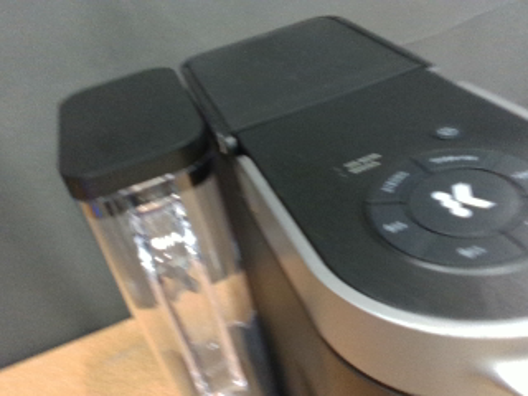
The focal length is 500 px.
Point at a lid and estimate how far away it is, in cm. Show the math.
Location: (132, 129)
Edge pixels: (59, 154), (195, 109)
Size in the image = √((195 − 59)² + (154 − 109)²) = 143 px
Physical size ≈ 7.5 cm
Distance = focal length × physical size / size in the image = 500 × 7.5 / 143 = 26.2 cm
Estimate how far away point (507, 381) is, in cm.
13.8
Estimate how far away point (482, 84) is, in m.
0.644
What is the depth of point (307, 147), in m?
0.228
